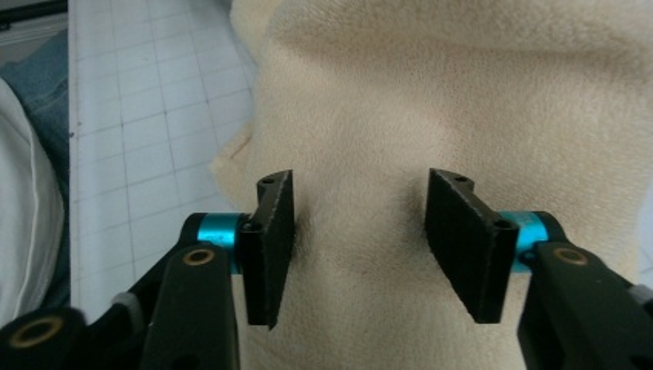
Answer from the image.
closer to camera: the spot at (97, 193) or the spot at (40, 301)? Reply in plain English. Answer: That would be the spot at (97, 193).
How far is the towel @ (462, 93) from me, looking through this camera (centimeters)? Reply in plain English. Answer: 14.2 centimeters from the camera.
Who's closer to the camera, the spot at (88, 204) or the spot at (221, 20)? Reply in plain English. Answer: Pretty sure it's the spot at (88, 204).
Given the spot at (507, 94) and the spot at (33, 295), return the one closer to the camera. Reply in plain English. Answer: The spot at (507, 94), it seems.
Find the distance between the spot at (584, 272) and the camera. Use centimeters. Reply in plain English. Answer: I'd say 6.1 centimeters.
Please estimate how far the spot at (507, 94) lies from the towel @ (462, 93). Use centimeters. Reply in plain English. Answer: Somewhere around 1.7 centimeters.
